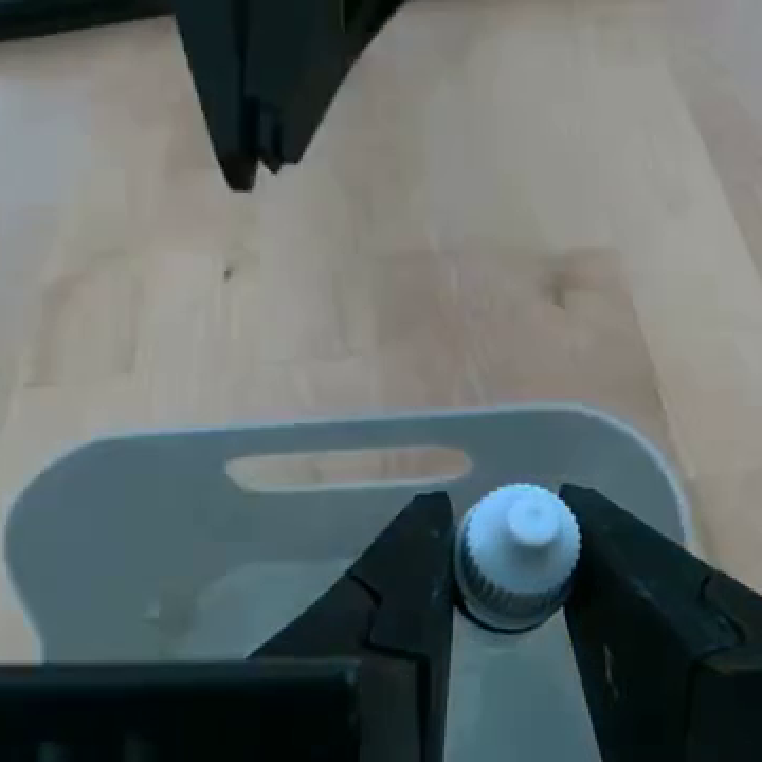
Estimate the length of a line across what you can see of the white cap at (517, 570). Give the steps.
True size ~ 1.9 cm
Edges: (517, 485), (517, 629)
Size in the image = 629 - 485 = 144 px
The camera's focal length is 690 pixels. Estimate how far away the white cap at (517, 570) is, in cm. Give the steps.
Depth = focal length * true size / size in the image = 690 * 1.9 / 144 = 9.1 cm
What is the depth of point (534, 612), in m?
0.088
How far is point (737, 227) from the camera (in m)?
0.244
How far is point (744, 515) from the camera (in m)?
0.196
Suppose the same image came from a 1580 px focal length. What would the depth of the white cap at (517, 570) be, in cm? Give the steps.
Depth = focal length * true size / size in the image = 1580 * 1.9 / 144 = 20.8 cm
